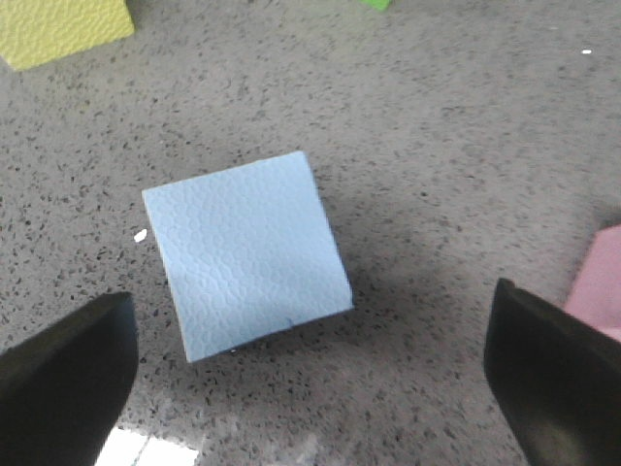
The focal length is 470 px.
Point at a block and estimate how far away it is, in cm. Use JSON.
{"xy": [253, 264], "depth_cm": 16.3}
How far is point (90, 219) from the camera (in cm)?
21.7
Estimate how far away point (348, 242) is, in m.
0.233
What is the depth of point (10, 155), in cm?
22.0
